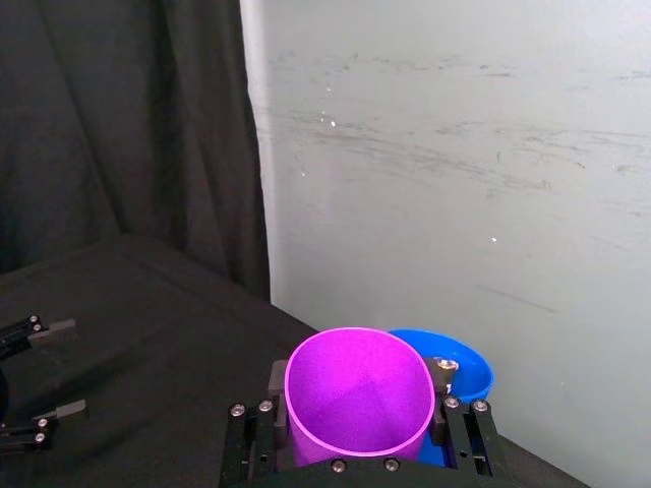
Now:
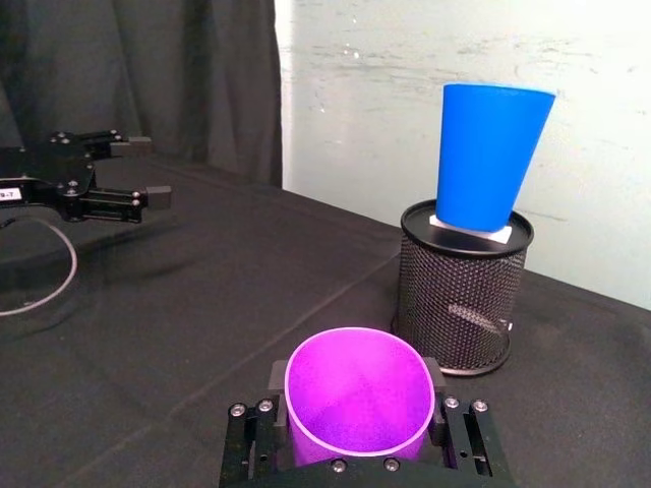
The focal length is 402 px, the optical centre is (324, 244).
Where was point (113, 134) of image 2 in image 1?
[32, 323]
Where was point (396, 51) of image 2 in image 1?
[373, 123]
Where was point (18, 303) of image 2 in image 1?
out of view
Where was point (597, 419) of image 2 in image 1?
out of view
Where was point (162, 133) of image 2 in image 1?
[136, 212]
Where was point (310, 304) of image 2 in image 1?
out of view
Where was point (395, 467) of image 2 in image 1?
on the gripper
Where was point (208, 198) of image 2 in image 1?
[171, 312]
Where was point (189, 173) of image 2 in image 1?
[159, 266]
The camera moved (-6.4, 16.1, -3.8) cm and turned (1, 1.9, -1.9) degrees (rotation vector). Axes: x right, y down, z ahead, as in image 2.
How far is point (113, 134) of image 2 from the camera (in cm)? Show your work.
In image 1: (32, 323)
Lens distortion: small
Corrected for the turn = (32, 323) rotated by (-1, -1.9, 1.9) degrees = (7, 322)
Parallax in y = 322 − 134 = 188 px
Pixels from centre = 322 − 244 = 78 px
Depth = (focal length × move down − pixels from centre × move ahead) / parallax = (402 × 16.1 − 78 × (-3.8)) / 188 = (6472.2 − (-296.4)) / 188 = 6768.6 / 188 = 36.0 cm
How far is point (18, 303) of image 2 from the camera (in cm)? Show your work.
In image 1: out of view, so can't triangulate
Estimated depth ≈ 33.6 cm
